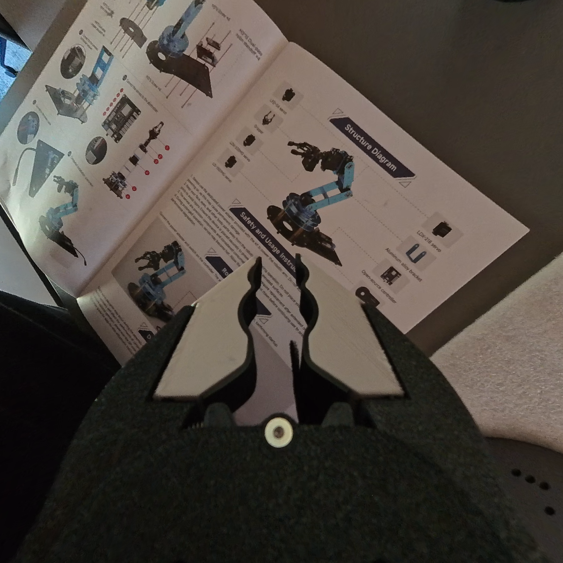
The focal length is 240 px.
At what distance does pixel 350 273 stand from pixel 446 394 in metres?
0.11

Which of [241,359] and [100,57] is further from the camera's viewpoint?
[100,57]

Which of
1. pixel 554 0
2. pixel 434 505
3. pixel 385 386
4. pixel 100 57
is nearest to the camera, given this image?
pixel 434 505

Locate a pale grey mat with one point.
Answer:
(502,359)

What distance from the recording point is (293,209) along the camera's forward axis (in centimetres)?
17.5

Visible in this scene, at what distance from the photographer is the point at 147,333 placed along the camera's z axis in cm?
20.2

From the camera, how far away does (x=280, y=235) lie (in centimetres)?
17.7

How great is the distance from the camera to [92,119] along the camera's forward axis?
0.22m

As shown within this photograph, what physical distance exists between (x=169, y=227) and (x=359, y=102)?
172 millimetres

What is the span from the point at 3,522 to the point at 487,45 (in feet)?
1.30

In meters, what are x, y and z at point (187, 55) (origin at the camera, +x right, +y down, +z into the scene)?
(-0.076, -0.182, 0.190)

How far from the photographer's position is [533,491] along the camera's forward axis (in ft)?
0.42

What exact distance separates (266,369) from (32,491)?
0.508ft

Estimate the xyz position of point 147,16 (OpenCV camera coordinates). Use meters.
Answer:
(-0.118, -0.233, 0.208)

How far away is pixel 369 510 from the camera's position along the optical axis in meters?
0.04

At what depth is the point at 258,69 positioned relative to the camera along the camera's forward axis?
0.18m

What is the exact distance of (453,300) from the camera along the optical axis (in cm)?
14.8

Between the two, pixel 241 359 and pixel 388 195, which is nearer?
pixel 241 359
